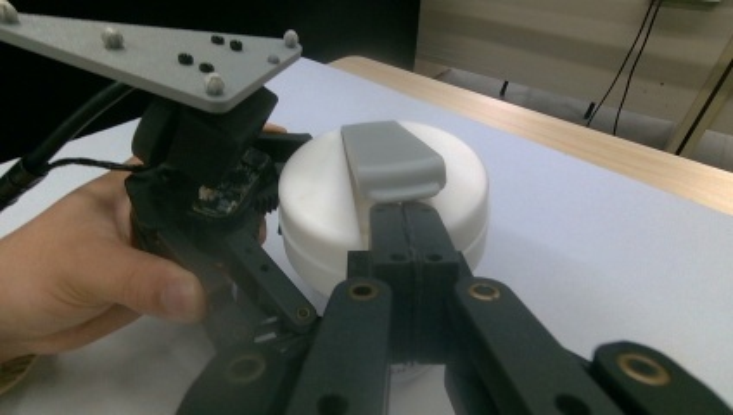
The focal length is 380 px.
I'm checking: the grey handle further than 9.5 in from the camera? -> No.
Work out how far the white container at (318,197) is from the camera's viewpoint. Answer in inches. Reply in plain English. -> That's 4.5 in.
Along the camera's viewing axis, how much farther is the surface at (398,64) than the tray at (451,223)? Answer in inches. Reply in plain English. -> This photo doesn't show any tray.
